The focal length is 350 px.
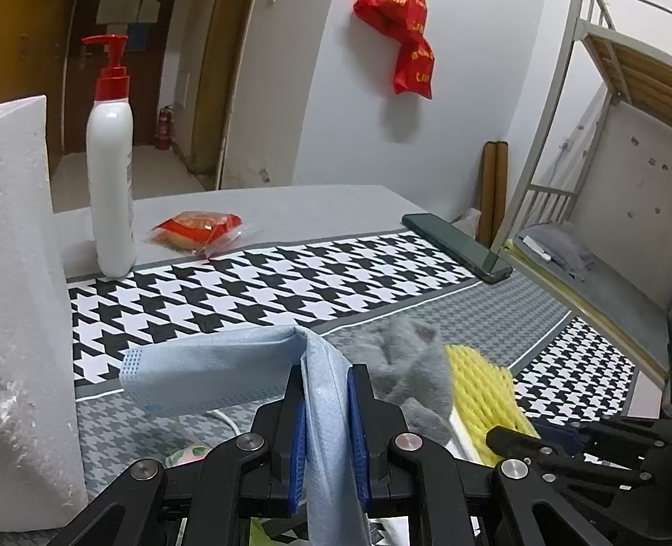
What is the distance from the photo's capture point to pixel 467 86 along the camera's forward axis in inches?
64.15

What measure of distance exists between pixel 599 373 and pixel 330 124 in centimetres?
130.4

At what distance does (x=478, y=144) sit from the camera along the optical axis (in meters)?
1.98

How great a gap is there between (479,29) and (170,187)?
2306mm

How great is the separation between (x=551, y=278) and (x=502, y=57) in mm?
1410

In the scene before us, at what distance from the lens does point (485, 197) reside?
2.15m

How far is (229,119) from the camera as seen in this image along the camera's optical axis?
6.082 ft

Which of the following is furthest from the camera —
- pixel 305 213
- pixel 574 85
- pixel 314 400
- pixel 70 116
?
pixel 70 116

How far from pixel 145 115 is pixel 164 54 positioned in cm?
68.0

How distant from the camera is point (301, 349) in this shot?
0.369ft

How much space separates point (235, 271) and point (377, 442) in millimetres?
253

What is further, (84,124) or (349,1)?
(84,124)

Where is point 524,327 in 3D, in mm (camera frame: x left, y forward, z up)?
(-205, 336, -58)

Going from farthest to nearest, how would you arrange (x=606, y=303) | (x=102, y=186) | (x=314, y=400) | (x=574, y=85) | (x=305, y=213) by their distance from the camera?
(x=574, y=85), (x=606, y=303), (x=305, y=213), (x=102, y=186), (x=314, y=400)

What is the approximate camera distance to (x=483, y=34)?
147.2 centimetres

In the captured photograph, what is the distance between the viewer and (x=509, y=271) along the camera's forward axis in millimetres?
427

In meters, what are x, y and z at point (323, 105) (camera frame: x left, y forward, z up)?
(0.047, 1.263, 0.664)

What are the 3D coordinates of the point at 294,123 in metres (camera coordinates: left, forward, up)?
(0.168, 1.321, 0.615)

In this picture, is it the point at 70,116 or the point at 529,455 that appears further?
the point at 70,116

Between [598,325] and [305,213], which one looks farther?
[598,325]

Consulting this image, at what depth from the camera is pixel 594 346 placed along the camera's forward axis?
0.34 meters

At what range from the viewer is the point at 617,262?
5.316 ft

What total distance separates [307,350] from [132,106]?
382.2 cm
